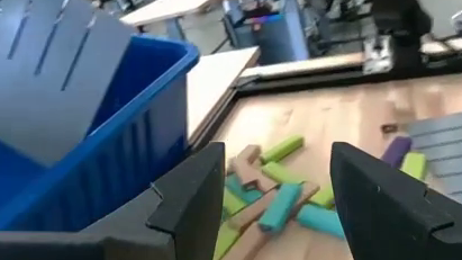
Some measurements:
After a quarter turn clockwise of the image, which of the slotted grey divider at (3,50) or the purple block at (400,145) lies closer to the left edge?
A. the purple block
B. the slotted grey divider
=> A
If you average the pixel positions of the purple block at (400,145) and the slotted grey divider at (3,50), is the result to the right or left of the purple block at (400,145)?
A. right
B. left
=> B
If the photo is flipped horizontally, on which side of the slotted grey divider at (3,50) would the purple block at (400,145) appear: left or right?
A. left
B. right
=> A
